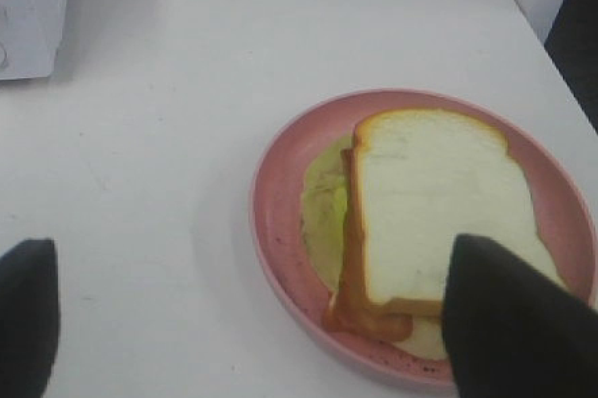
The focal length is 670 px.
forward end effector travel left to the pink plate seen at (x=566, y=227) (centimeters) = 26.3
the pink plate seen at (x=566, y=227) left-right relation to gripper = right
